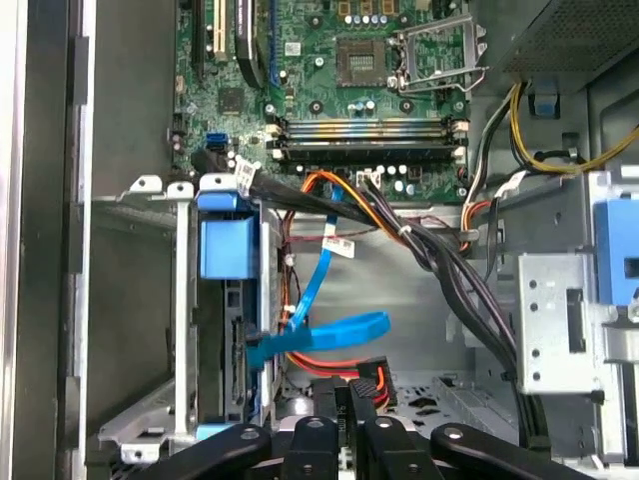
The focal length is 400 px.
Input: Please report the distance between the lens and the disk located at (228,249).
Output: Roughly 7.2 inches.
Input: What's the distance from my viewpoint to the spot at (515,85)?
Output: Roughly 12.5 inches.
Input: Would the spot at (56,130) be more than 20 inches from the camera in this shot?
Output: No.
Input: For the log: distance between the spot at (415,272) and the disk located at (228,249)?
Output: Roughly 7.9 inches.
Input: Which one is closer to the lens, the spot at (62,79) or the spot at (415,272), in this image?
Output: The spot at (62,79).
